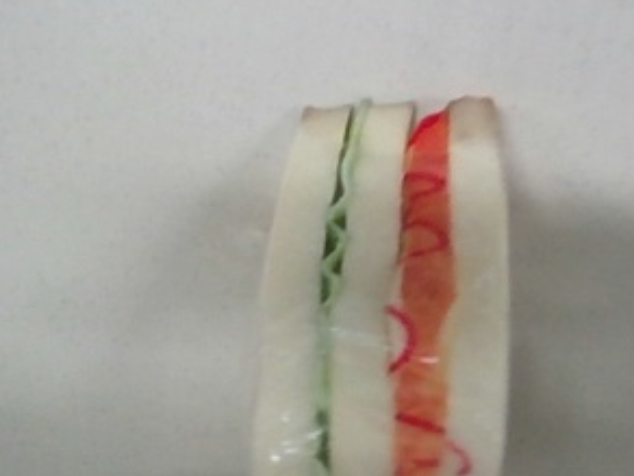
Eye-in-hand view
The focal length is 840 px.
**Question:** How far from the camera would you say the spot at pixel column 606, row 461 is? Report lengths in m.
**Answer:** 0.218 metres

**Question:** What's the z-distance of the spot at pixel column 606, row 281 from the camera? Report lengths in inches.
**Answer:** 8.2 inches

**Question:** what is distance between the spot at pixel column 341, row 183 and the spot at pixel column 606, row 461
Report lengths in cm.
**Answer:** 11.0 centimetres

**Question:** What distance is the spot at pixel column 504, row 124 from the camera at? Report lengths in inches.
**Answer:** 8.0 inches

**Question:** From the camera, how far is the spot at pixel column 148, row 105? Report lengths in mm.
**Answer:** 213 millimetres

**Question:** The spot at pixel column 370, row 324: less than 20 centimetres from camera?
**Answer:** Yes

